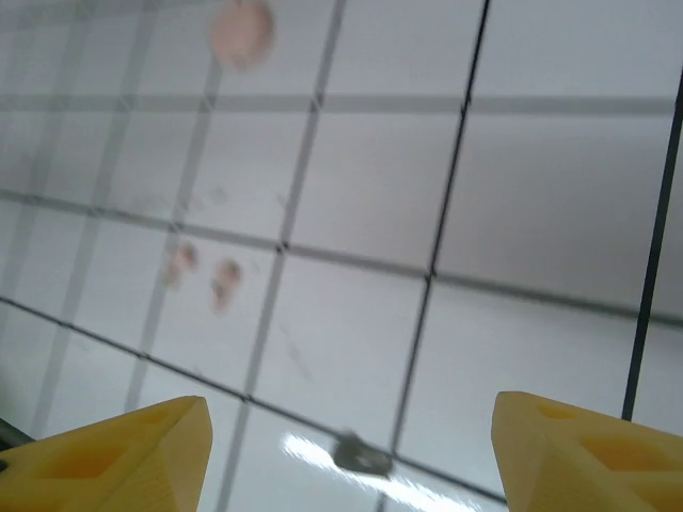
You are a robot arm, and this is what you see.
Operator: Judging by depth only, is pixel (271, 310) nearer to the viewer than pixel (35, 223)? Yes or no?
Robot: yes
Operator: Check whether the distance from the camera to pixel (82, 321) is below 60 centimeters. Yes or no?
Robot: yes
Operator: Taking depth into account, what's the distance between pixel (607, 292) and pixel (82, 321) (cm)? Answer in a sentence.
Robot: Going straight from pixel (607, 292) to pixel (82, 321) covers 37.6 centimeters.
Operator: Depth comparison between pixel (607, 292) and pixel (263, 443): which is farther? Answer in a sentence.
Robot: When pixel (607, 292) and pixel (263, 443) are compared by camera distance, the farther is pixel (263, 443).
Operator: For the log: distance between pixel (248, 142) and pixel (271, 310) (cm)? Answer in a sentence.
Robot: Pixel (248, 142) and pixel (271, 310) are 12.4 centimeters apart.
